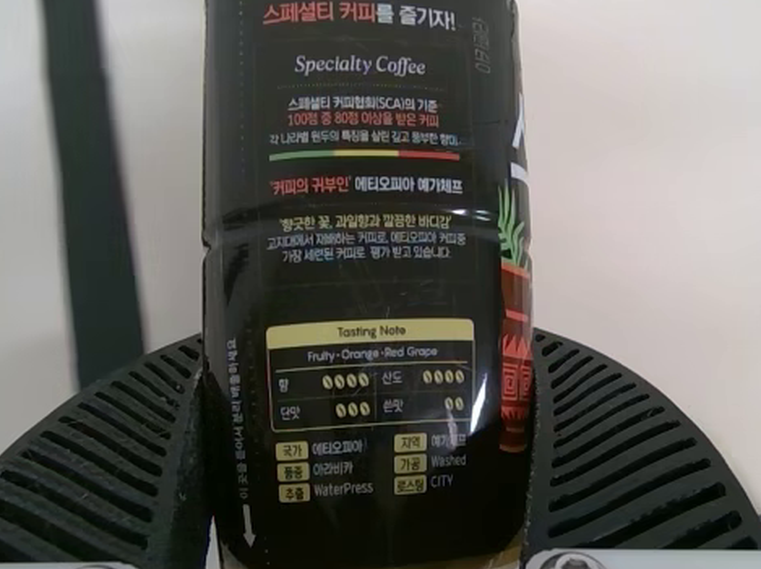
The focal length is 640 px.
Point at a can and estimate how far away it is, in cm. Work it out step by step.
Location: (367, 227)
Edges: (205, 277), (530, 274)
Apparent size = √((530 − 205)² + (277 − 274)²) = 325 px
Actual size ≈ 5.3 cm
Depth = focal length × actual size ÷ apparent size = 640 × 5.3 ÷ 325 = 10.4 cm
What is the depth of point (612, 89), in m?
0.236
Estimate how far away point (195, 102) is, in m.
0.210
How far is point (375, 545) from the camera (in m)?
0.095
